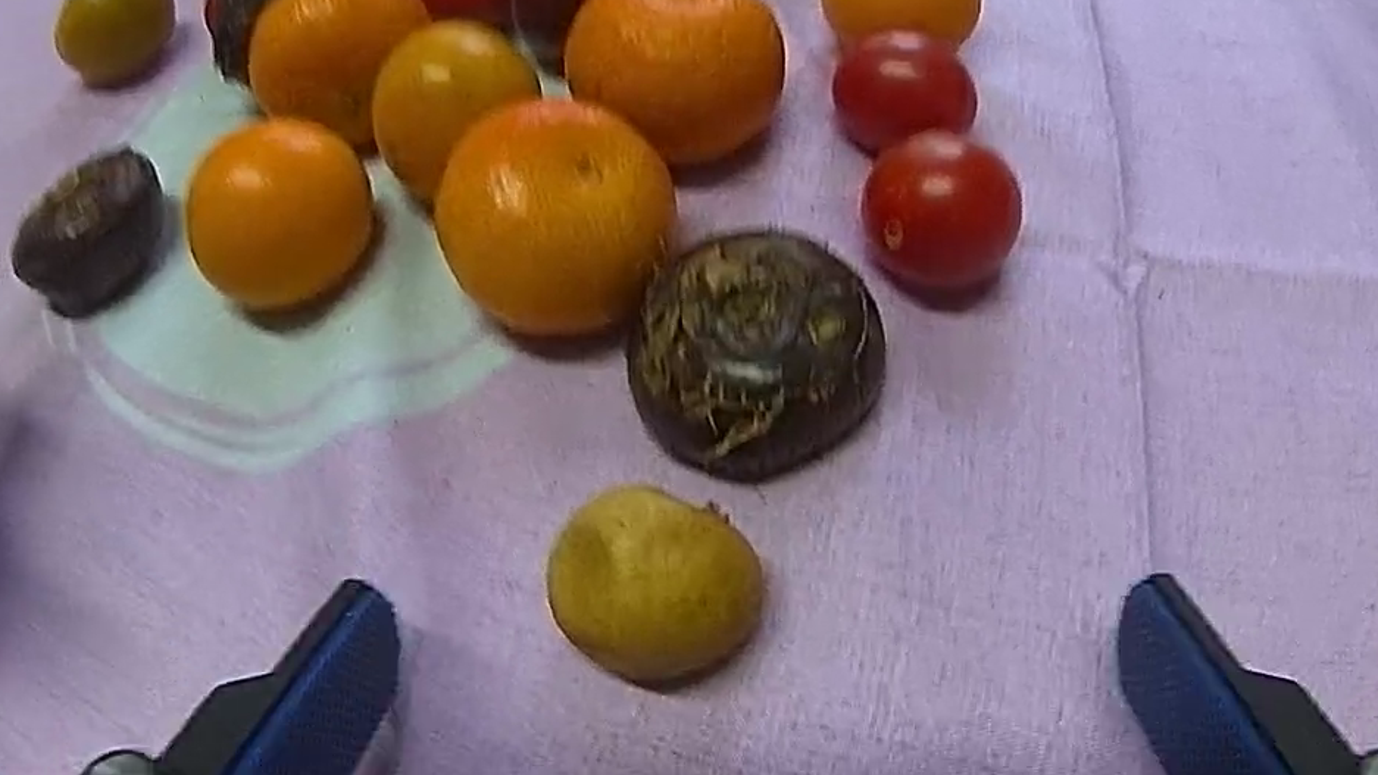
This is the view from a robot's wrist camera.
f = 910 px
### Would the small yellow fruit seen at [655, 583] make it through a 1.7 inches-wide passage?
Yes

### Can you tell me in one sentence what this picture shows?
Small orange, red, yellow and dark brown fruits or vegetables are scattered on a light purple cloth, with two blue-padded gripper fingers at the bottom edge.

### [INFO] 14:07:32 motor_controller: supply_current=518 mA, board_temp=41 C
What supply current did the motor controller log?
The motor controller logged a supply current of 518 mA.

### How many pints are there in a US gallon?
There are 8 US pints in a US gallon.

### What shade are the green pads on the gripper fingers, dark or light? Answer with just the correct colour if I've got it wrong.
Blue

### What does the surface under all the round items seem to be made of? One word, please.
Fabric

